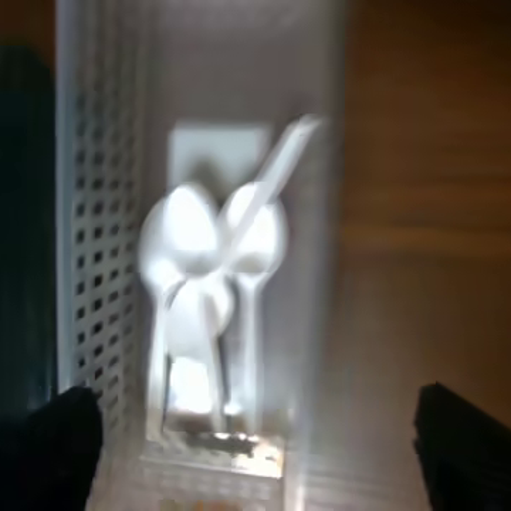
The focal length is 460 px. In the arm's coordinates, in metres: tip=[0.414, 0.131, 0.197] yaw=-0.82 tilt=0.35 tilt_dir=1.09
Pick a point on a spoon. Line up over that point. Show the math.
Spoon: pixel (256, 261)
Spot straight below the gripper: (290, 273)
Gap right in the picture: about -0.020 m
Gap up in the picture: about 0.009 m
Picture right, in the arm's axes = (cos(yaw), sin(yaw)) = (cos(-0.82), sin(-0.82)) = (0.682, -0.731)
Picture up, in the arm's axes = (-sin(yaw), cos(yaw)) = (0.731, 0.682)
Move = gap right * picture right + gap up * picture up = -0.020 * (0.682, -0.731) + 0.009 * (0.731, 0.682) = (-0.007, 0.021) m
Goal = tip + move = (0.414, 0.131) + (-0.007, 0.021) = (0.407, 0.152) m
Length of the move = sqrt((-0.007)^2 + 0.021^2) = 0.022 m
Lined up before the move (within 0.02 m)? 0.022 >= 0.02, so no
